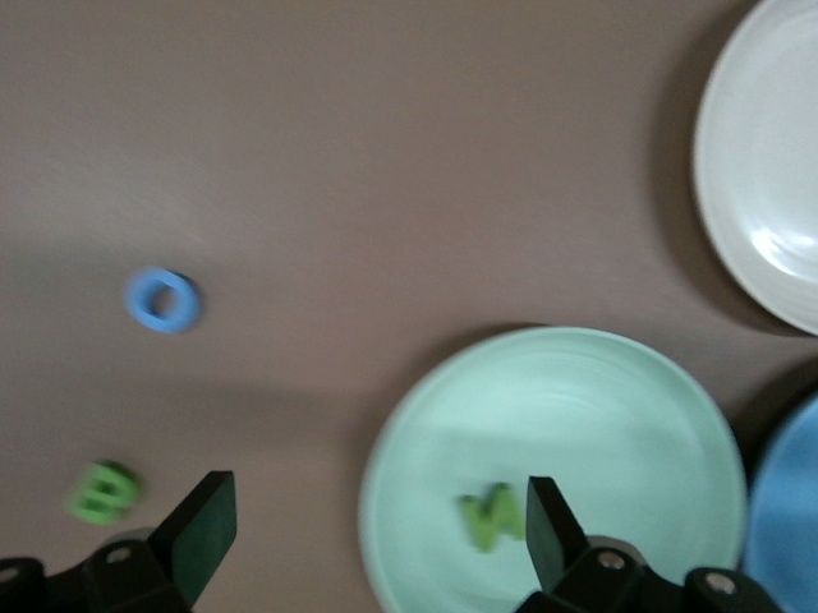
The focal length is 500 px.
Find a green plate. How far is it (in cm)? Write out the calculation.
Position in the image: (580, 408)
Edge pixels: (360, 499), (730, 432)
Size in pixels = sqrt((730 - 360)^2 + (499 - 432)^2) = 376 px
True size: about 19.2 cm
Depth = focal length * true size / size in pixels = 500 * 19.2 / 376 = 25.5 cm
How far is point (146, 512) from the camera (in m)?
0.269
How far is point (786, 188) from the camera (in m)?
0.268
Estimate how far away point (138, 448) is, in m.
0.266
